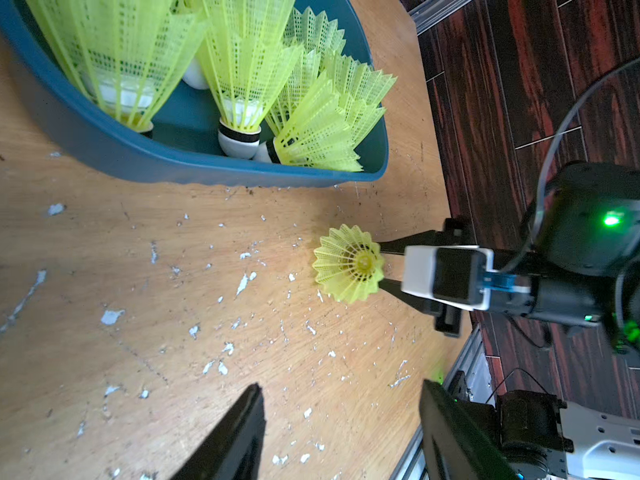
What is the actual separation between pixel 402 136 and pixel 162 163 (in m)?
0.44

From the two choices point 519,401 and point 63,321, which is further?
point 519,401

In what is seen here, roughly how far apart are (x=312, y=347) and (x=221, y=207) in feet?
0.44

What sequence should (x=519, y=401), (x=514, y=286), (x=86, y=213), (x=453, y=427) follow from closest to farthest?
(x=453, y=427)
(x=86, y=213)
(x=514, y=286)
(x=519, y=401)

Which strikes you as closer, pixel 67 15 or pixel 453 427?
pixel 453 427

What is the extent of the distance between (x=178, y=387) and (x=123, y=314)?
49mm

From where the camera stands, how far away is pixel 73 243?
0.441 ft

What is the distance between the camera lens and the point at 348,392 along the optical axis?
263 millimetres

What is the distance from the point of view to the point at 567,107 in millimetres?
522

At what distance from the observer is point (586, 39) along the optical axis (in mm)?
495

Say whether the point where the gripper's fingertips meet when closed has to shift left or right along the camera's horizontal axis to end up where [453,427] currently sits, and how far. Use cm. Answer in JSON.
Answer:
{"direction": "right", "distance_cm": 2.9}

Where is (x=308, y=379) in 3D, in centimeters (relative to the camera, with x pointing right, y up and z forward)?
(-0.9, -11.1, 22.8)

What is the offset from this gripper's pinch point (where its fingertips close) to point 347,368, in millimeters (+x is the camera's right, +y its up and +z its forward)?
(22, -70, 173)

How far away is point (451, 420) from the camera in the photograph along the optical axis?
0.07 metres

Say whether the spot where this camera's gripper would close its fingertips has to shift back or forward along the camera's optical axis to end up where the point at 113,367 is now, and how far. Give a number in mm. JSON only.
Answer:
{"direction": "forward", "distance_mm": 43}

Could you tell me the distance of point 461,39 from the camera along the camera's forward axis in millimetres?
631

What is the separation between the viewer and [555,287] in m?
0.21

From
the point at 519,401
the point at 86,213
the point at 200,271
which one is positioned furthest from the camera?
the point at 519,401

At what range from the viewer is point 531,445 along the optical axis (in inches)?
12.46

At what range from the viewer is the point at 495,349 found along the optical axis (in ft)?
2.12

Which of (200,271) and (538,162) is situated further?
(538,162)

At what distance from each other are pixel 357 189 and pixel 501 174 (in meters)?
0.47

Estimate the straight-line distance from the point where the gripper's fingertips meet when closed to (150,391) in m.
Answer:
0.11

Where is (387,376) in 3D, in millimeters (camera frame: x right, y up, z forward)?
(82, -154, 319)

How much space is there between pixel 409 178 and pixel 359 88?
0.943 feet

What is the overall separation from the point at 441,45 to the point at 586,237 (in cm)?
67.2

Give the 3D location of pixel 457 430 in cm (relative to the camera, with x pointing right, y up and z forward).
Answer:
(3.5, -4.5, 6.6)
